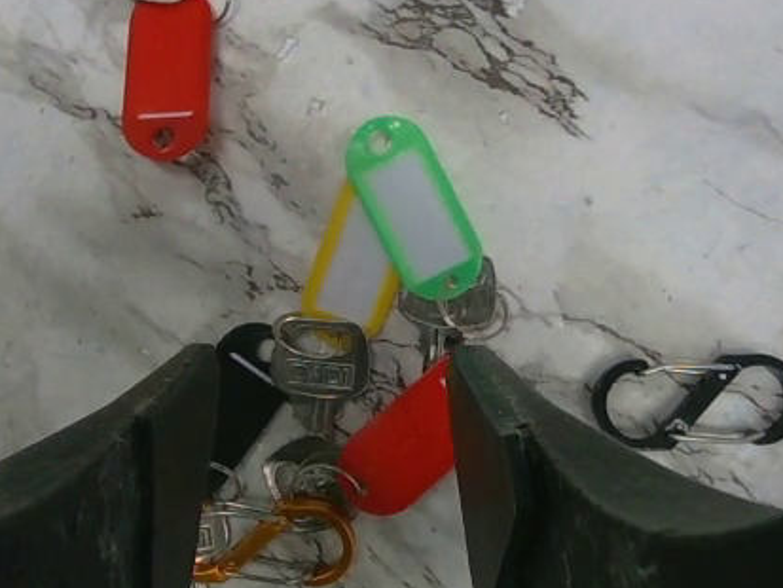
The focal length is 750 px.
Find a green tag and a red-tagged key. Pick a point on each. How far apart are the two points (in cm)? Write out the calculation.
Green tag: at (393, 167), depth ≈ 18.6 cm
Red-tagged key: at (169, 42), depth ≈ 19.0 cm
Gap across the image ≈ 6.5 cm
Depth gap = 19.0 - 18.6 = 0.4 cm
Straight-line distance = √(gap across the image² + depth gap²) = √(6.5² + 0.4²) = 6.5 cm
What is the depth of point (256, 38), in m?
0.195
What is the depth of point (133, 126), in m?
0.187
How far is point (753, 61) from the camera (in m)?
0.186
